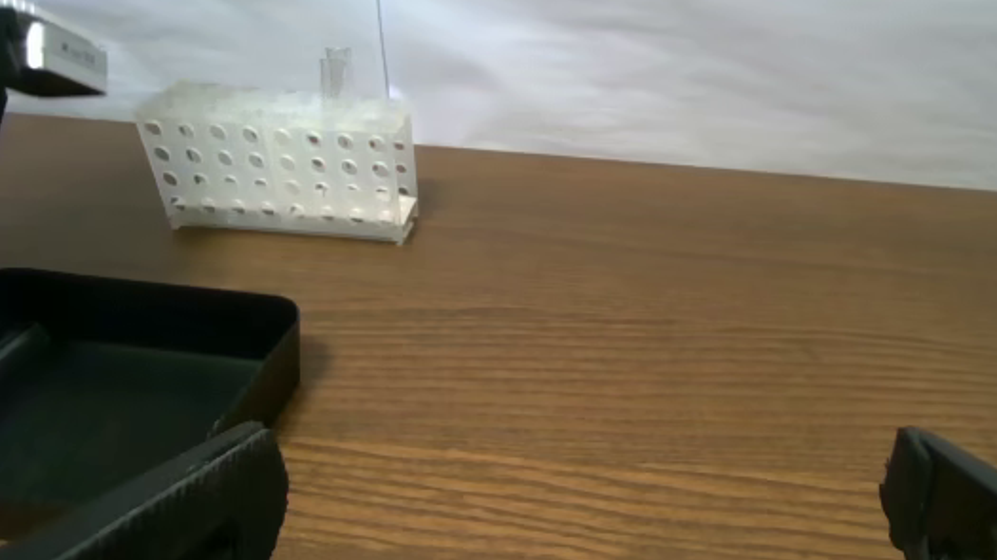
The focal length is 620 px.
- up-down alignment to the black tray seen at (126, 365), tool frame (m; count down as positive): 0.132
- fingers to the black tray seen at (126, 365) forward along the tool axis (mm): 197
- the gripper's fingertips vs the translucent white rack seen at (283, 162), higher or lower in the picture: lower
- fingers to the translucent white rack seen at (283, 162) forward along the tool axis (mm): 348
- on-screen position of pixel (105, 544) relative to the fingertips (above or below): below
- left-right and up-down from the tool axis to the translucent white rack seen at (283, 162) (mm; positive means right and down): [-218, 65]
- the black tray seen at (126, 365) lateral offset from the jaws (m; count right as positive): -0.255
